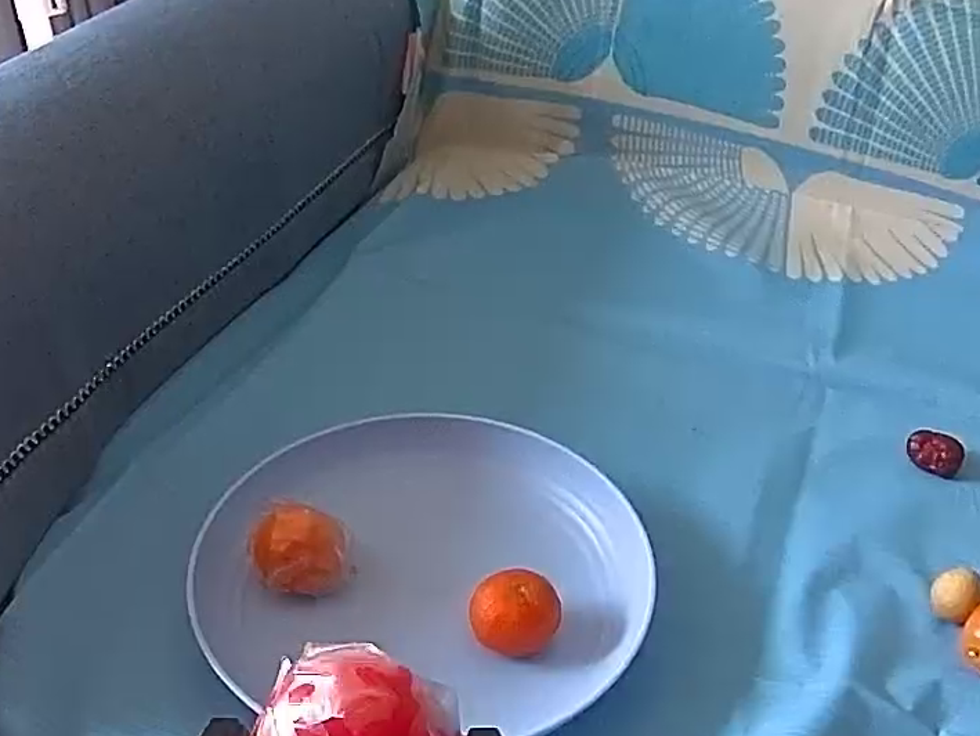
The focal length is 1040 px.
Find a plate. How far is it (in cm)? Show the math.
Location: (445, 500)
Edges: (195, 542), (653, 603)
Span in the image = sqrt((653 - 195)^2 + (603 - 542)^2) = 462 px
Real span: about 19.7 cm
Depth = focal length * real span / span in the image = 1040 * 19.7 / 462 = 44.3 cm
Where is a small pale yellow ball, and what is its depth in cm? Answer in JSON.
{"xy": [959, 587], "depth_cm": 40.3}
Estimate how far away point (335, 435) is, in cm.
49.7
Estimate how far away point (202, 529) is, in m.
0.478
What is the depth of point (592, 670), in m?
0.401
